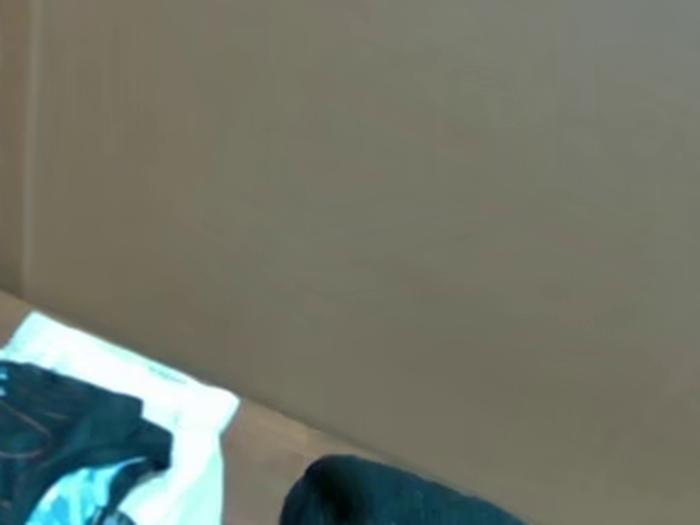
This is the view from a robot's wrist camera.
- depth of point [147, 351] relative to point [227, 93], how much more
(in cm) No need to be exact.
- ~19 cm
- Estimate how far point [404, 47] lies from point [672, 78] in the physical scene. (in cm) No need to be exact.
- ~21 cm
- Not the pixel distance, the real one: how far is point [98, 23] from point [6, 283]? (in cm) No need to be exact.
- ~36 cm
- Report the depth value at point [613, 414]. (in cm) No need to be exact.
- ~78 cm
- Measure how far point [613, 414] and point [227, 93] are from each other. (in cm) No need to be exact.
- ~48 cm
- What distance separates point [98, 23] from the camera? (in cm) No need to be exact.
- ~72 cm
